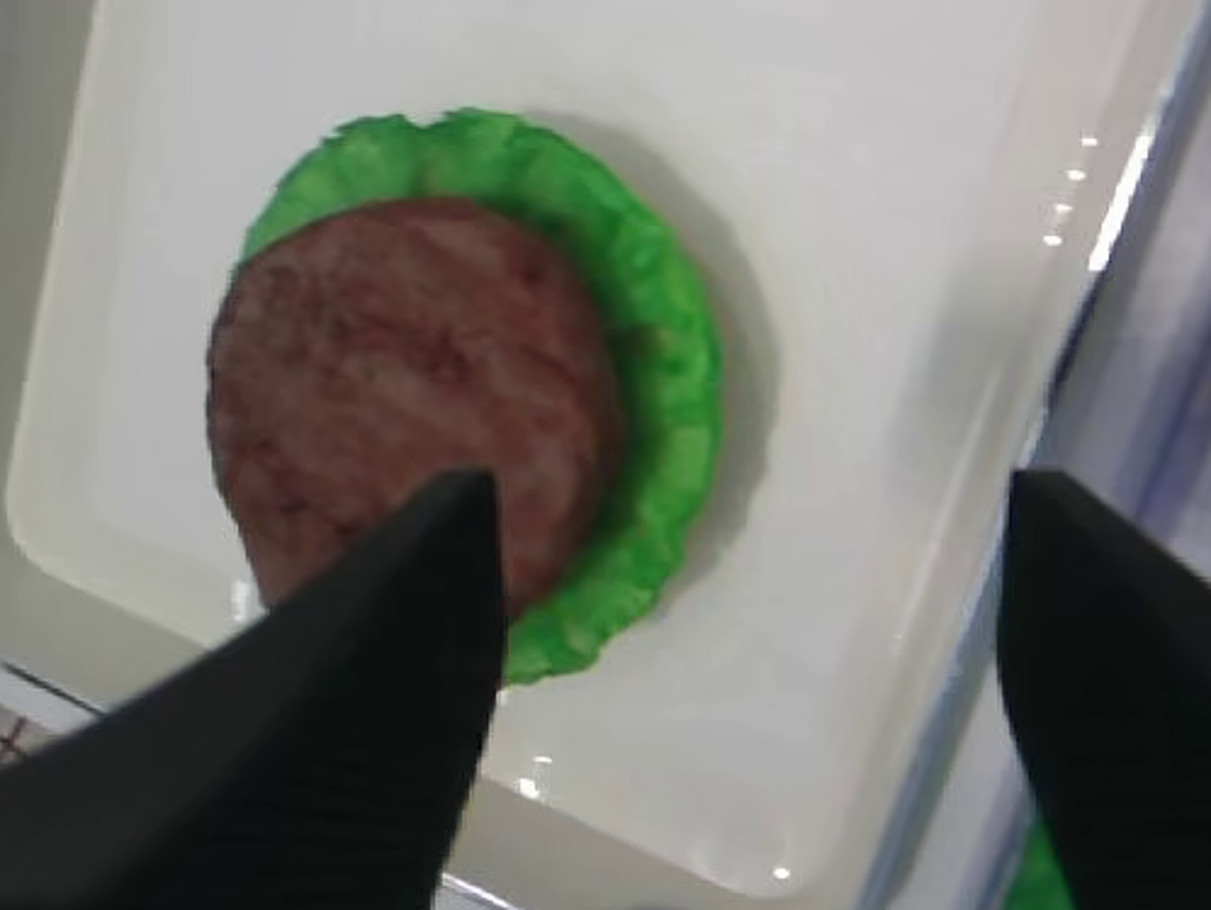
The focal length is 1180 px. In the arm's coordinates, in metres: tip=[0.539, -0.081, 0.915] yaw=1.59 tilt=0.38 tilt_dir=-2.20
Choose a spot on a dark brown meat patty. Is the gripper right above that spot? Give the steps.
Dark brown meat patty: at (409, 341)
Where the gripper would land: (934, 339)
Offset right in the image ~ -0.092 m
Offset up in the image ~ 0.002 m
Image right, in the arm's axes = (cos(yaw), sin(yaw)) = (cos(1.59), sin(1.59)) = (-0.019, 1.000)
Image up, in the arm's axes = (-sin(yaw), cos(yaw)) = (-1.000, -0.019)
Move = offset right * image right + offset up * image up = -0.092 * (-0.019, 1.000) + 0.002 * (-1.000, -0.019) = (0.000, -0.092) m
New position = tip + move = (0.539, -0.081) + (0.000, -0.092) = (0.539, -0.173) m
Distance to move = sqrt(0.000**2 + (-0.092)**2) = 0.092 m
Lined up (within 0.02 m)? 0.092 >= 0.02, so no
